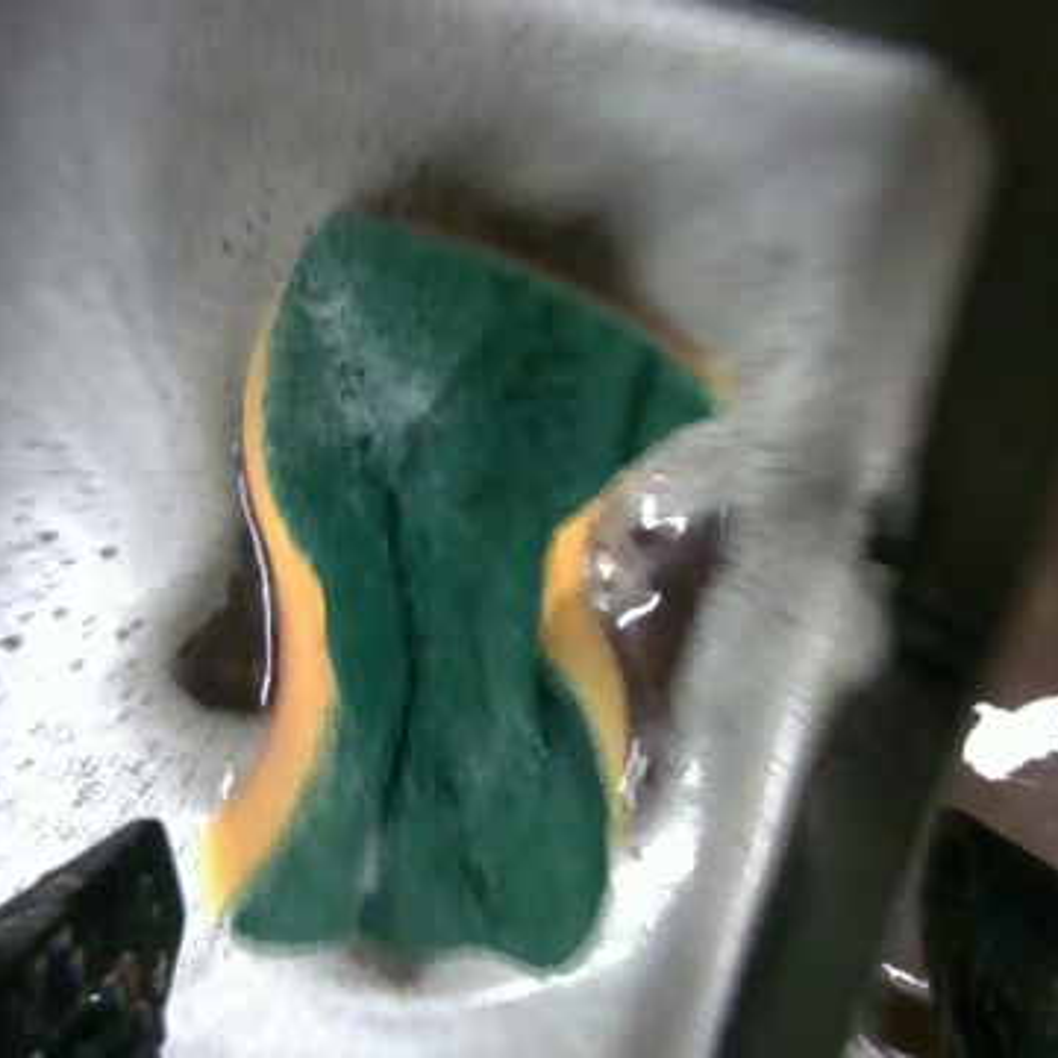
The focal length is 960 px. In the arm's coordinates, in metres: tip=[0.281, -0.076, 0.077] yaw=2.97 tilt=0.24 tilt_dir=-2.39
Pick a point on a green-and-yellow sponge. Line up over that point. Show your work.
Green-and-yellow sponge: pixel (436, 589)
Going straight down, the gripper lands at: (500, 666)
Error right in the image ≈ -0.009 m
Error up in the image ≈ 0.013 m
Image right, in the arm's axes = (cos(yaw), sin(yaw)) = (cos(2.97), sin(2.97)) = (-0.985, 0.171)
Image up, in the arm's axes = (-sin(yaw), cos(yaw)) = (-0.171, -0.985)
Move = error right * image right + error up * image up = -0.009 * (-0.985, 0.171) + 0.013 * (-0.171, -0.985) = (0.007, -0.014) m
Goal = tip + move = (0.281, -0.076) + (0.007, -0.014) = (0.288, -0.090) m
Distance to move = sqrt(0.007^2 + (-0.014)^2) = 0.016 m
Lined up before the move (within 0.02 m)? 0.016 < 0.02, so yes
